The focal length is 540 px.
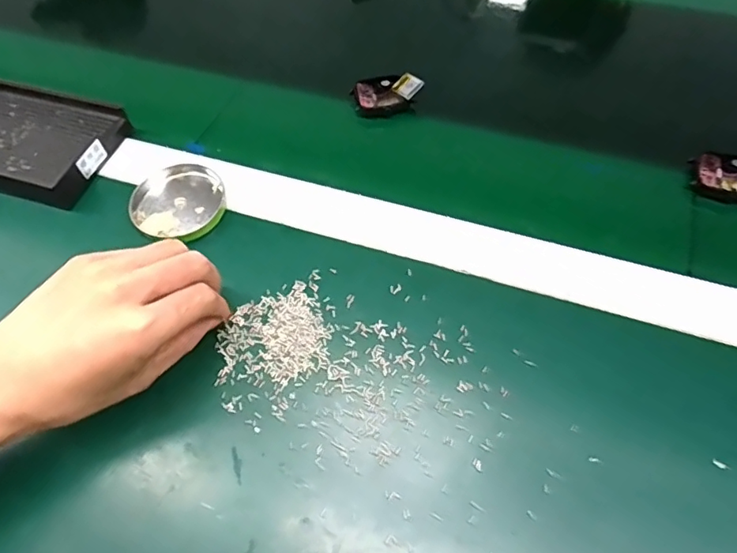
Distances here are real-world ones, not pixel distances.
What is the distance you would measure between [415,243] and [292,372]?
0.119 meters

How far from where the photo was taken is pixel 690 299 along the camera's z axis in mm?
331

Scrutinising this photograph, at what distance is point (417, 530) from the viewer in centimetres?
27.7

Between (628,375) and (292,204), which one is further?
(292,204)

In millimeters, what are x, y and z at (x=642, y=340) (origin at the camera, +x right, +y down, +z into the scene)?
(162, 38, 321)

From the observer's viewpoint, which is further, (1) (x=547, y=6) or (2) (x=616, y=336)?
(1) (x=547, y=6)

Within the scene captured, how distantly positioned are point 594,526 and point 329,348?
0.170 meters

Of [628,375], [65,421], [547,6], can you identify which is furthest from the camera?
[547,6]

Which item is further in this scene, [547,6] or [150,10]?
[150,10]

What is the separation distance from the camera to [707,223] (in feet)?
1.232

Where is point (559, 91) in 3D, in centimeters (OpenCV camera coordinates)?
(37.2, -36.1, 105.9)

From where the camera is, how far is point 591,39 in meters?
1.002

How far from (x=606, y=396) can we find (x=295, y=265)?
20.5 cm

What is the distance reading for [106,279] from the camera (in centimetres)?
27.1

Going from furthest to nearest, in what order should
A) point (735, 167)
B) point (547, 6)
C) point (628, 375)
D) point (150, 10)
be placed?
point (150, 10)
point (547, 6)
point (735, 167)
point (628, 375)

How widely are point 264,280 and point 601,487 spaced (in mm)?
230

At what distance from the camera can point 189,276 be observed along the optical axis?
0.975 ft

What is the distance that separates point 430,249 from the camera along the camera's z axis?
1.195ft

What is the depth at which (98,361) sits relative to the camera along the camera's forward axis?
260 mm

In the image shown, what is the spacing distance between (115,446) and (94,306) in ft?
0.307

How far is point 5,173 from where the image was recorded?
0.396m

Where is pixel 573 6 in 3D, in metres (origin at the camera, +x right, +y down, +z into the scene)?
(0.371, -0.488, 0.983)

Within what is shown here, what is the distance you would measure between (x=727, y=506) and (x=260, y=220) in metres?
0.321
